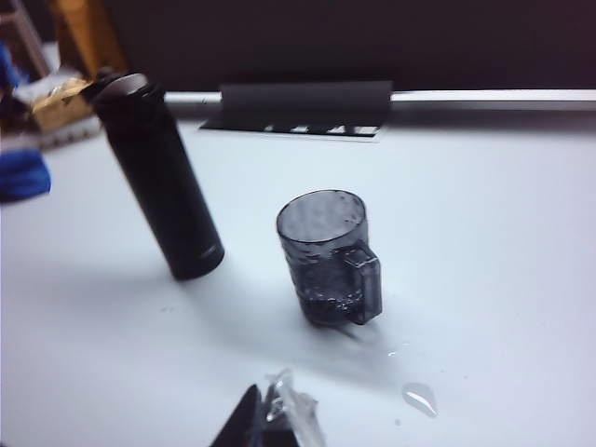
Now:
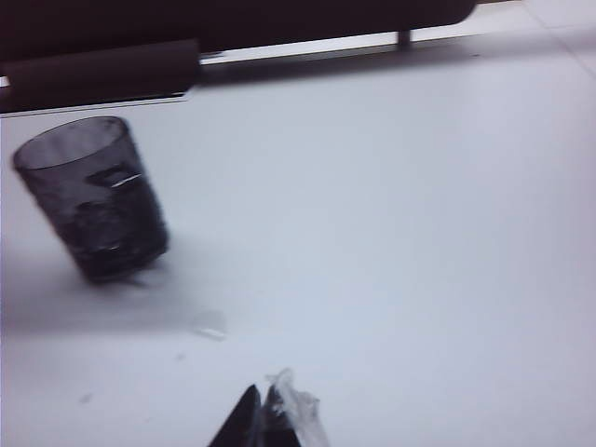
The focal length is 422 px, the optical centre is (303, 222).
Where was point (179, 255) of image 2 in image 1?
[386, 315]
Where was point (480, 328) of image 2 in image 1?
out of view
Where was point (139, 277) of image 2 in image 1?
[351, 330]
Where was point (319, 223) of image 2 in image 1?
[525, 313]
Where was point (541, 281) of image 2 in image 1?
out of view
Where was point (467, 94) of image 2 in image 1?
out of view
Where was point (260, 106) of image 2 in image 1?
[453, 159]
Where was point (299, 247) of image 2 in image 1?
[505, 336]
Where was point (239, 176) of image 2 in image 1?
[437, 239]
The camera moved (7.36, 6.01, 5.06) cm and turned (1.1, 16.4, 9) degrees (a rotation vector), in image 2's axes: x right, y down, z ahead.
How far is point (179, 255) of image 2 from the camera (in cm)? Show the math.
Same point in image 1: (386, 315)
Lens distortion: small
Without the rotation = (386, 315) rotated by (-1.1, -16.4, -9) degrees = (279, 317)
Shift in x = 279 - 179 = 100 px
Pixels from centre = 279 - 303 = -24 px
Depth = (focal length × move right - pixels from centre × move ahead) / shift = (422 × 7.36 - (-24) × 5.06) / 100 = (3105.92 - (-121.44)) / 100 = 3227.36 / 100 = 32.3 cm
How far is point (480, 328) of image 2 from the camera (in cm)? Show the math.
Same point in image 1: out of view, so can't triangulate
Depth ≈ 23.9 cm
